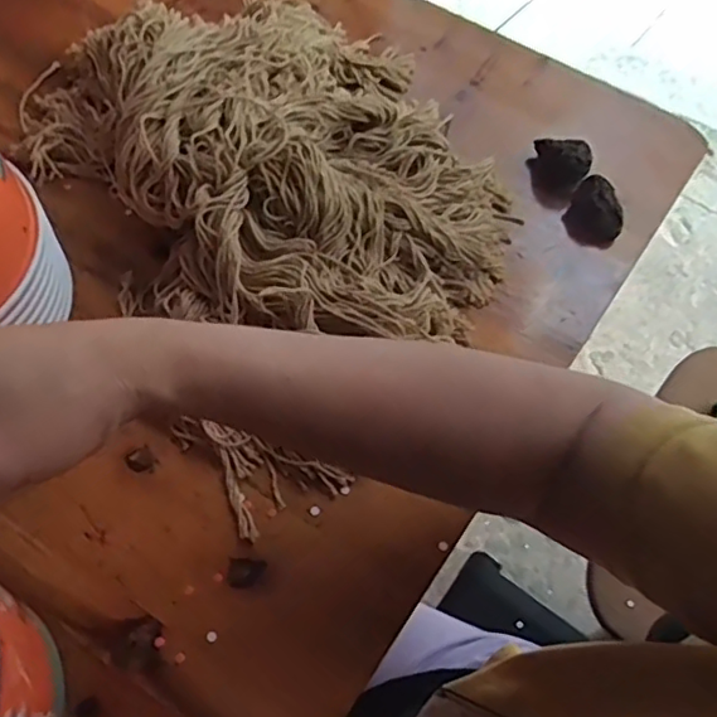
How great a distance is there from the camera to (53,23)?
1.948ft

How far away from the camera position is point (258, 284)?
42.5 centimetres

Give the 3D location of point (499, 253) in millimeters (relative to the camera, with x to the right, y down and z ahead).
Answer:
(93, -69, 481)

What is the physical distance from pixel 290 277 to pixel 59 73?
283mm

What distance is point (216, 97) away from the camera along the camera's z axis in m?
0.464

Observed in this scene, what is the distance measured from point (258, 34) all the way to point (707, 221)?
116.2cm

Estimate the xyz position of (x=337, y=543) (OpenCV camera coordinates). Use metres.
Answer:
(-0.012, 0.105, 0.395)

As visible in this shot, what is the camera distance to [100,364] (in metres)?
0.233

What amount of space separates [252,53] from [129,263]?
170 millimetres

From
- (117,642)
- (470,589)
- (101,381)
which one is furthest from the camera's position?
(470,589)

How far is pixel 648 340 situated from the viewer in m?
1.269

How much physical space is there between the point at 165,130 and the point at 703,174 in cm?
129.3

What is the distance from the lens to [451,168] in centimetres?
50.6

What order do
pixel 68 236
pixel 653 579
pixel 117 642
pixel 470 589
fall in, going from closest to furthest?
pixel 653 579
pixel 117 642
pixel 68 236
pixel 470 589

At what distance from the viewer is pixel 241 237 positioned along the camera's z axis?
17.12 inches

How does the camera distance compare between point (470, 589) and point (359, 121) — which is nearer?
point (359, 121)

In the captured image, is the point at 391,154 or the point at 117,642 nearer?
the point at 117,642

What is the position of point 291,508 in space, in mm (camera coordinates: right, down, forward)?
(-39, 86, 401)

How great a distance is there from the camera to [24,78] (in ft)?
1.804

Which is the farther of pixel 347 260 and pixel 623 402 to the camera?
pixel 347 260

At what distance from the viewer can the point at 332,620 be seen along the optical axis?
0.373 meters

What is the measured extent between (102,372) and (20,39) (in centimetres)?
48.0
